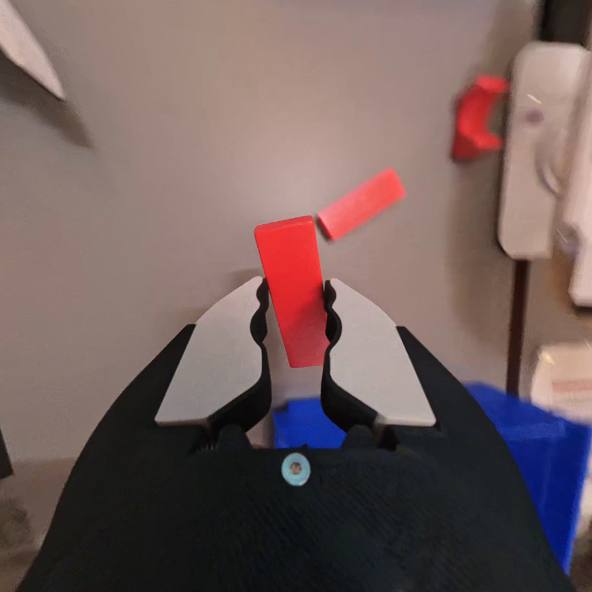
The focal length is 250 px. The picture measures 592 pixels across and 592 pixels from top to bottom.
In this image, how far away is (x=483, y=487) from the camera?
0.166 ft

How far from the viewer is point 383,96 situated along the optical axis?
25.2cm

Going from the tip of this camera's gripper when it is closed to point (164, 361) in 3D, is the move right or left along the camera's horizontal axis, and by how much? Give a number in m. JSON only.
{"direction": "left", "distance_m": 0.042}

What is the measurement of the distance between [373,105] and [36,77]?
26.6cm

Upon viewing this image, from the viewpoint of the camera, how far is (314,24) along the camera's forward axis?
23.2cm

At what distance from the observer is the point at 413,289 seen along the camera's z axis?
0.293 m

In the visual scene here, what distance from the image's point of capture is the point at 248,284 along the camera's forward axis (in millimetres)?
119

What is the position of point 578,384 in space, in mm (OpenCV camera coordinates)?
(404, 127, 354)

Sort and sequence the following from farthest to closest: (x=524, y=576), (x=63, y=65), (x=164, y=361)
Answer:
(x=63, y=65)
(x=164, y=361)
(x=524, y=576)

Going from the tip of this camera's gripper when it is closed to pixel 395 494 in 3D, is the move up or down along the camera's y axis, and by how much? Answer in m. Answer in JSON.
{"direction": "down", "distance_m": 0.045}

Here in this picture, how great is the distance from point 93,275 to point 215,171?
0.153 metres

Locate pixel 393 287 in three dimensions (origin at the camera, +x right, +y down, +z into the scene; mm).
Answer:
(113, -10, 288)

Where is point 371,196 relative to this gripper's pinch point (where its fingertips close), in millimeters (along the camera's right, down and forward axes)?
(77, -95, 110)

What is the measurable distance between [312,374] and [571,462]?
266 millimetres

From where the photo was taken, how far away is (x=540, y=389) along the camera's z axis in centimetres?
34.4

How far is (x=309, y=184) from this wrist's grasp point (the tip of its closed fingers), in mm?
154

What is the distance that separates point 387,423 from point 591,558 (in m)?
2.871

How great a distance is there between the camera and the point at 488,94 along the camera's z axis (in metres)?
0.244

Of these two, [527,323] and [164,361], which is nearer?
[164,361]

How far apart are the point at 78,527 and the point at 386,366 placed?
0.077m

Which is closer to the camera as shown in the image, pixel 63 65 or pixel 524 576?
pixel 524 576

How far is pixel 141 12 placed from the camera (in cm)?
21.1

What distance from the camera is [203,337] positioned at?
0.289ft

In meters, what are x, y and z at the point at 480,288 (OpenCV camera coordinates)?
(0.227, -0.009, 0.307)

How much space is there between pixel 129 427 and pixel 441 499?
6.9cm

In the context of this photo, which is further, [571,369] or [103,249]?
[571,369]

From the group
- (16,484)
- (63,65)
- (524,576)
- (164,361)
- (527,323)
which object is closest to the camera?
(524,576)
